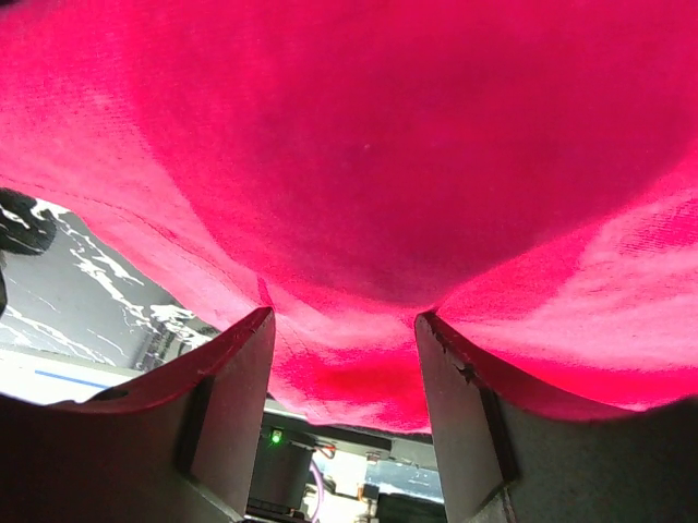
For this image, determine the depth of the point at x=495, y=485. In cm, please.
Answer: Approximately 7.1 cm.
Of the two, the point at x=384, y=449 and the point at x=482, y=378, which one is farther back?
Answer: The point at x=384, y=449.
From the camera, how far is the point at x=562, y=382 (cm)?
Answer: Approximately 15.7 cm.
